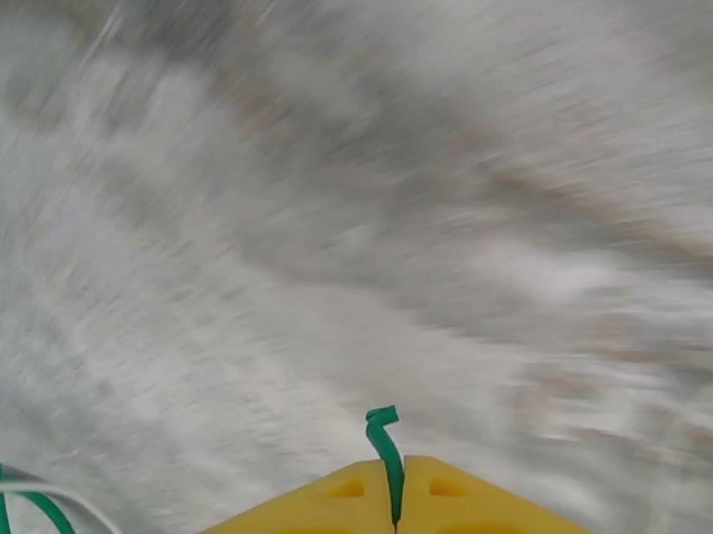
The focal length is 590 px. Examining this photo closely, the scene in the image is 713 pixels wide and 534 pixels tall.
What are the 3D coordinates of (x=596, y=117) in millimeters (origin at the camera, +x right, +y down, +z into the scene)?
(67, -42, 162)

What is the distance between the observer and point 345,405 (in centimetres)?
16.0

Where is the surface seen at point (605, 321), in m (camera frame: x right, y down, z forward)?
(0.069, 0.015, 0.158)

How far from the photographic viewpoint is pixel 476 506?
7.3 cm

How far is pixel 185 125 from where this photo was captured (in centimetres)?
16.6

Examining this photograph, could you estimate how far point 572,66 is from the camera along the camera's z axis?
163 mm

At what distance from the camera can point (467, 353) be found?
6.27 inches

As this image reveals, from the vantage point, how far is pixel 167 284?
0.536ft

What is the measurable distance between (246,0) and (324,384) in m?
0.110

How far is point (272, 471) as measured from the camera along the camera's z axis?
0.159m

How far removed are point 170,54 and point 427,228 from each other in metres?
0.087

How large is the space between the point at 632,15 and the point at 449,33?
0.053 m

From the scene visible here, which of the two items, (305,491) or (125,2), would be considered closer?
(305,491)

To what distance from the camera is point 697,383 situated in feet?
0.513

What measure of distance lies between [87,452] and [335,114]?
11.4 cm

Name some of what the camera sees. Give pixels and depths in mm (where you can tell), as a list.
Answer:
- marbled table (394, 183): 163 mm
- green cable (382, 441)

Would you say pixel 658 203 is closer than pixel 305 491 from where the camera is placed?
No
